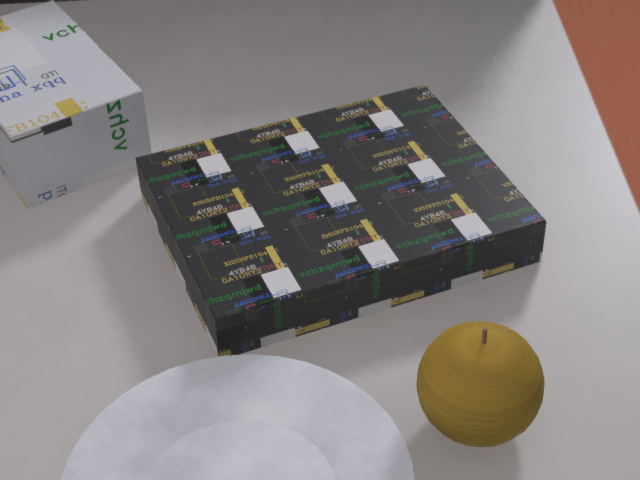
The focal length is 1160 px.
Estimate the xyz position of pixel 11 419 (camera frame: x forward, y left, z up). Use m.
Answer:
(0.669, 0.178, -0.103)

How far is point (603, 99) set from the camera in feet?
8.405

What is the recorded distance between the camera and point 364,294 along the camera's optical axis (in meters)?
0.714

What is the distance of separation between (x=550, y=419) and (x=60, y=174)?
38.0 centimetres

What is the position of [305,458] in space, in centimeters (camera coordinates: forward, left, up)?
(63.7, 0.8, -12.0)

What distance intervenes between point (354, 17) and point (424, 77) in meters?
0.112

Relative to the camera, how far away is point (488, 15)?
3.300 ft

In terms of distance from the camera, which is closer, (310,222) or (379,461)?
(379,461)

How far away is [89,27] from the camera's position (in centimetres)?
100.8

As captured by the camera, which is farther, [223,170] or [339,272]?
[223,170]

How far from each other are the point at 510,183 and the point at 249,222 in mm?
174

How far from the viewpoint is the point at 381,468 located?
620 millimetres

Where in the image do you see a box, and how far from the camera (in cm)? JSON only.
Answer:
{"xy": [334, 217], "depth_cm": 74.5}

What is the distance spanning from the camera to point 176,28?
1.003m

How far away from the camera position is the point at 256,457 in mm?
638

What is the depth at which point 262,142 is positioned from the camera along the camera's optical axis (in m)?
0.810

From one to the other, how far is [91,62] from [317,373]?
317 mm
